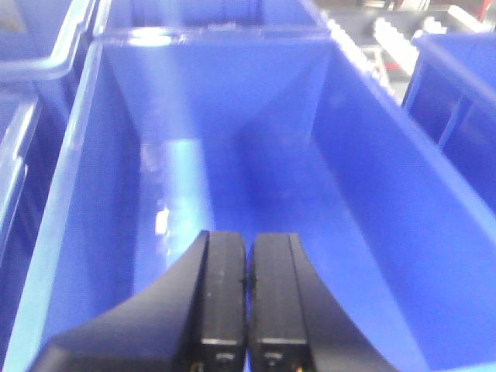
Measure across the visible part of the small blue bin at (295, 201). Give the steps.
True span: about 35.5 cm
Opposite edges: (48, 201), (482, 201)
Apparent span = 482 - 48 = 434 px
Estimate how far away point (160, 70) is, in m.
0.543
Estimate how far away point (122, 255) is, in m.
0.456
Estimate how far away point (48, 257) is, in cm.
26.3
